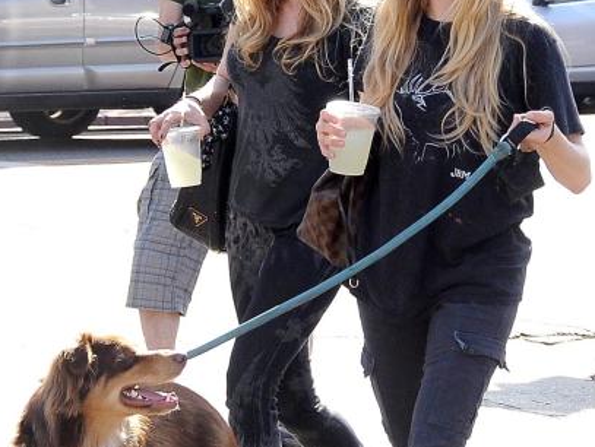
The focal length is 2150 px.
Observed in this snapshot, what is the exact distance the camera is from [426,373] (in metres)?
4.87

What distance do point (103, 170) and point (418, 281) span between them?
10.4m

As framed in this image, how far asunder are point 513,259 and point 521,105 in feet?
1.16

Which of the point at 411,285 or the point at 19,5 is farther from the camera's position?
the point at 19,5

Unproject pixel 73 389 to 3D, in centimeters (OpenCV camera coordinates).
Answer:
(-49, 37, 476)

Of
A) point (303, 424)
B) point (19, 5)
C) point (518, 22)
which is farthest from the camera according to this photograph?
point (19, 5)

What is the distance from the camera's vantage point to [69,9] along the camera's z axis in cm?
1624

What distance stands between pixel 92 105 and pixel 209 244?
11.0 metres

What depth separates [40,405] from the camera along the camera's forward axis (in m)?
4.82

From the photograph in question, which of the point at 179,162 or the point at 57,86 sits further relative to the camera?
the point at 57,86

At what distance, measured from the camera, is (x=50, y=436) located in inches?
188

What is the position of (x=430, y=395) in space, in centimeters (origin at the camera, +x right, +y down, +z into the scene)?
(30, 39, 482)

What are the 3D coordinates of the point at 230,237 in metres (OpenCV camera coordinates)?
(-0.17, 0.04, 5.62)

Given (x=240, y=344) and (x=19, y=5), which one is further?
(x=19, y=5)

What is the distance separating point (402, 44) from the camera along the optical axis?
496cm

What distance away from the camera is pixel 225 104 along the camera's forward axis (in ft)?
18.3

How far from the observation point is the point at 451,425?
479 centimetres

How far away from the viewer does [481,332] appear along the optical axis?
4828mm

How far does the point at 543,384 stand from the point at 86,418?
424cm

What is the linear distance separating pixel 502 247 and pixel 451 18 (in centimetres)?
54

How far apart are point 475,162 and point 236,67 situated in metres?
0.90

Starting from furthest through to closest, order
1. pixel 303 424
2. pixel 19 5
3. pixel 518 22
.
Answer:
1. pixel 19 5
2. pixel 303 424
3. pixel 518 22

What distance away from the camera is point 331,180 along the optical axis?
507 centimetres
